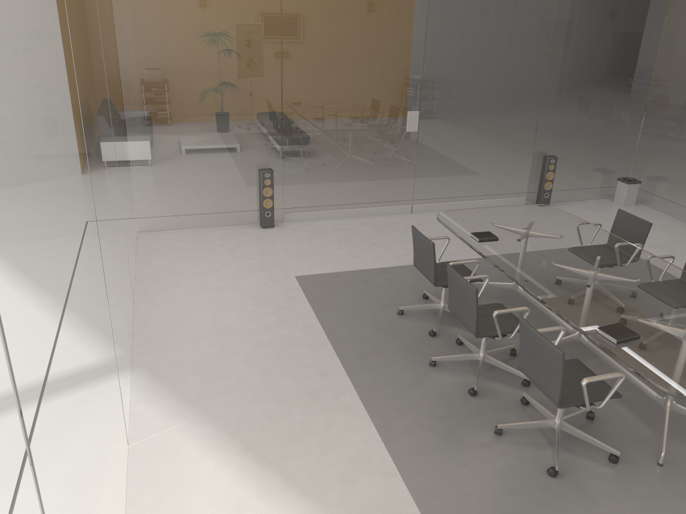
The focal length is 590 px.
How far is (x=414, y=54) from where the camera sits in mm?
7001

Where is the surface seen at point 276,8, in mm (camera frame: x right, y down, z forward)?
(-715, -2669, 6372)

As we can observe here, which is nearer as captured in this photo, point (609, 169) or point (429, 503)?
point (429, 503)

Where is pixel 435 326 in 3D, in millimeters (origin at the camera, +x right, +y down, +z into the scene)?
(758, 576, 4888)

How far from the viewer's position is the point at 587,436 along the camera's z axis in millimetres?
3655

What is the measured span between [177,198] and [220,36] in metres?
1.86

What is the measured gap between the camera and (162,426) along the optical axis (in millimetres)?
3782

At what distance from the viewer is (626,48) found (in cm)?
781

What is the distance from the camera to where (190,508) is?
10.4ft

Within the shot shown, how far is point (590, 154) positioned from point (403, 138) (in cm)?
286

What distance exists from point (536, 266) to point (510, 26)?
3.99 m

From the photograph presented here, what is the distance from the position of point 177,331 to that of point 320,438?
5.73 ft

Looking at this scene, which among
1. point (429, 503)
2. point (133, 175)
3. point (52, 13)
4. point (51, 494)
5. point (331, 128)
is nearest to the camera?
point (51, 494)

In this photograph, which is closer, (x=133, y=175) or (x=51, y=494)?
(x=51, y=494)

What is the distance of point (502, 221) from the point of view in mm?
5415

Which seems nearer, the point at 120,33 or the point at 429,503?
the point at 429,503

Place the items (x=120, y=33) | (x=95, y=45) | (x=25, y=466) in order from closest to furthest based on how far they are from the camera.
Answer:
1. (x=25, y=466)
2. (x=95, y=45)
3. (x=120, y=33)

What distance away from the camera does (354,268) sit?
20.1 ft

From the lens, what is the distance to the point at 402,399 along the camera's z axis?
162 inches

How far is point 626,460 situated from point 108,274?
3.27 m

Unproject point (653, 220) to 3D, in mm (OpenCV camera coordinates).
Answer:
(4097, -482, 7840)

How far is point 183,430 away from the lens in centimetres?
375

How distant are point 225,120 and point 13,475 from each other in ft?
19.2
